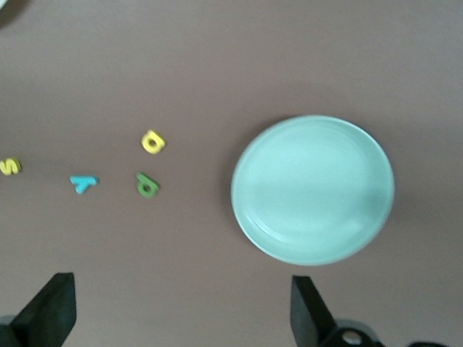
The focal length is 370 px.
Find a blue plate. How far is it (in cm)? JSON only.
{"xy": [313, 183], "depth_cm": 47.7}
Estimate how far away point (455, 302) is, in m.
0.516
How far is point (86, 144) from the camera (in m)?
0.488
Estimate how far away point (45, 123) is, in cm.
48.4
